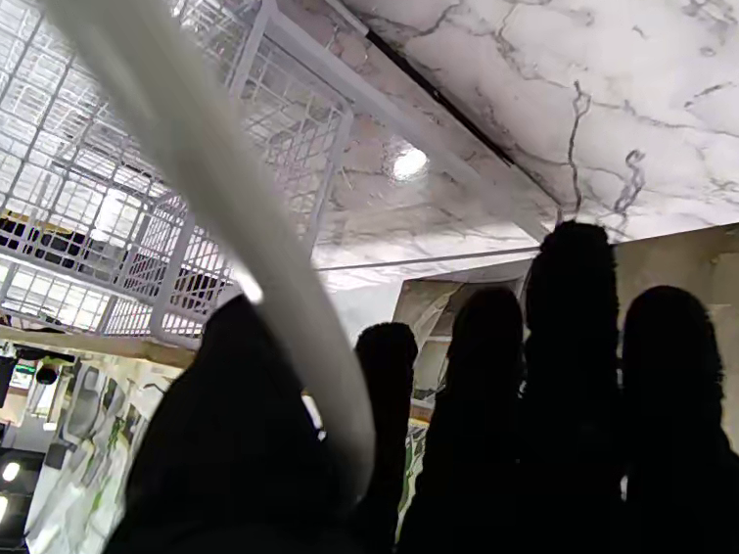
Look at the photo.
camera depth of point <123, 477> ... 205.2 cm
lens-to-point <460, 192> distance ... 42.1 cm
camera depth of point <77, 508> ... 232.5 cm
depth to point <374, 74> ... 29.3 cm
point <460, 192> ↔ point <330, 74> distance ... 18.0 cm
